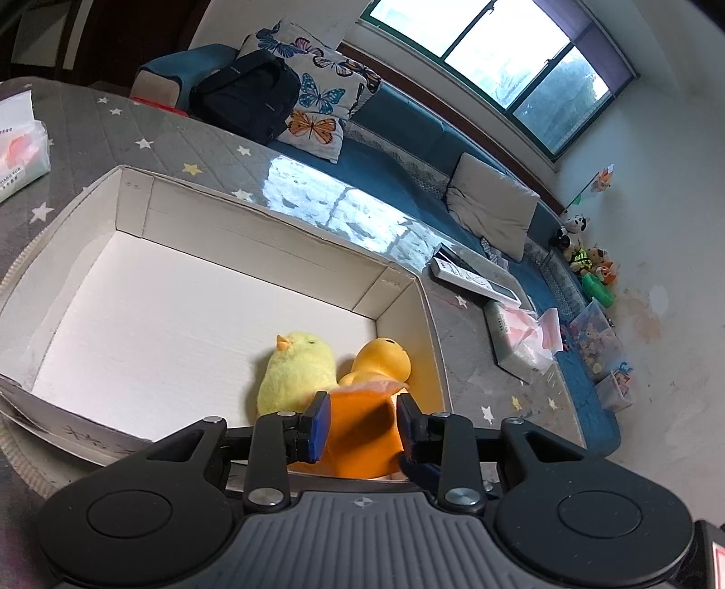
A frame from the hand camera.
How far does the yellow chick @ (297, 367) sit from the white box @ (272, 236) in cm? Tell me briefly.
Answer: Around 11.9 centimetres.
camera to the white box @ (272, 236) distance pls
(Unit: cm) Answer in a sentence.
Answer: That's 26.2 centimetres.
Distance from camera: which is greater, the yellow chick @ (297, 367) or the orange pouch @ (363, 435)? Answer in a sentence.
Answer: The yellow chick is deeper.
Is point (595, 409) set back farther from the camera than point (271, 308)? Answer yes or no.
Answer: Yes
Compare the depth of point (555, 152) and point (408, 329); which is closer to the camera? Answer in a sentence.
Answer: Point (408, 329) is closer.
Point (408, 329) from point (555, 152), distance in cm? Tell me briefly.
Answer: Estimated: 303.9 centimetres.
Point (309, 103) and the orange pouch @ (363, 435): distance in cm? Answer in a sentence.
Answer: My estimate is 149.4 centimetres.
